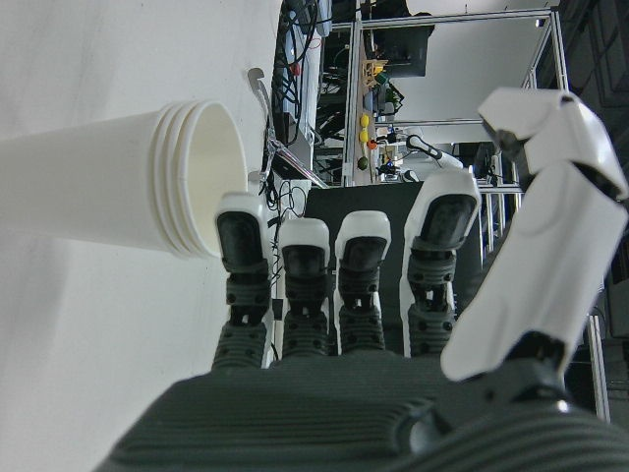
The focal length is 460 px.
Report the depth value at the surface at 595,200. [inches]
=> It's 2.9 in away.
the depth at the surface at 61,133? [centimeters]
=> About 23.1 cm.
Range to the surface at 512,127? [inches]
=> The surface at 512,127 sits about 3.6 in away.
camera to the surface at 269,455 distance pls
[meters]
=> Depth: 0.066 m.
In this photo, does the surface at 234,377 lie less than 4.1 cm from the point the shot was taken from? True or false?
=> false
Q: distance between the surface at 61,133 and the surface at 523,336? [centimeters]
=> roughly 23.7 cm
